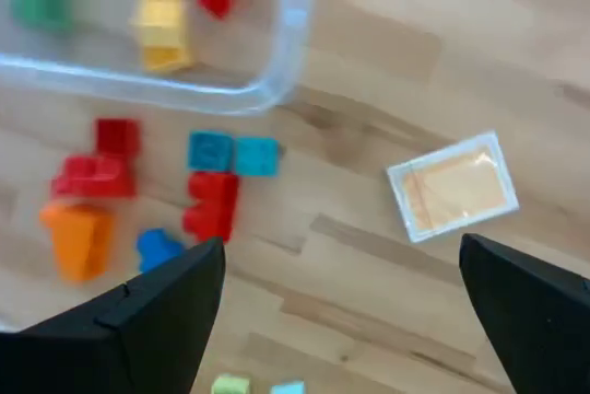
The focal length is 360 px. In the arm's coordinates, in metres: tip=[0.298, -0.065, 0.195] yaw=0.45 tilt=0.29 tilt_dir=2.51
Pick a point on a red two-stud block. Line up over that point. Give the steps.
Red two-stud block: at (96, 175)
Spot straight below the gripper: (362, 193)
Gap right in the picture ~ -0.230 m
Gap up in the picture ~ 0.016 m
Picture right, in the arm's axes = (cos(yaw), sin(yaw)) = (cos(0.45), sin(0.45)) = (0.900, 0.435)
Picture up, in the arm's axes = (-sin(yaw), cos(yaw)) = (-0.435, 0.900)
Move = gap right * picture right + gap up * picture up = -0.230 * (0.900, 0.435) + 0.016 * (-0.435, 0.900) = (-0.214, -0.086) m
Goal = tip + move = (0.298, -0.065) + (-0.214, -0.086) = (0.084, -0.151) m
Distance to move = sqrt((-0.214)**2 + (-0.086)**2) = 0.231 m
Lined up before moving (within 0.02 m)? 0.231 >= 0.02, so no
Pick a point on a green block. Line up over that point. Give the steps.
Green block: at (40, 20)
Spot straight below the gripper: (362, 193)
Gap right in the picture ~ -0.271 m
Gap up in the picture ~ 0.147 m
Picture right, in the arm's axes = (cos(yaw), sin(yaw)) = (cos(0.45), sin(0.45)) = (0.900, 0.435)
Picture up, in the arm's axes = (-sin(yaw), cos(yaw)) = (-0.435, 0.900)
Move = gap right * picture right + gap up * picture up = -0.271 * (0.900, 0.435) + 0.147 * (-0.435, 0.900) = (-0.308, 0.014) m
Goal = tip + move = (0.298, -0.065) + (-0.308, 0.014) = (-0.010, -0.051) m
Distance to move = sqrt((-0.308)**2 + 0.014**2) = 0.308 m
Lined up before moving (within 0.02 m)? 0.308 >= 0.02, so no
